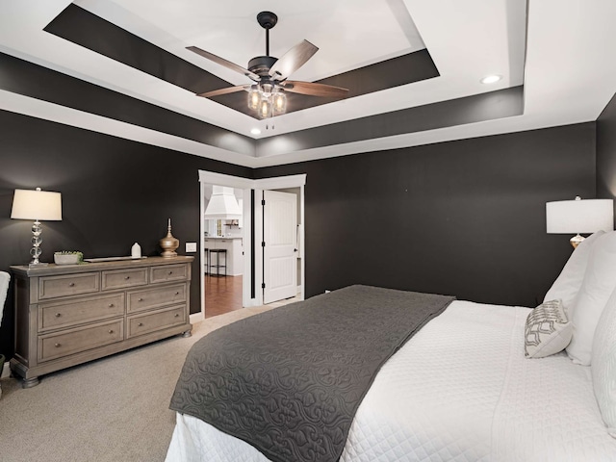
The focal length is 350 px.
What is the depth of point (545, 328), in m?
1.523
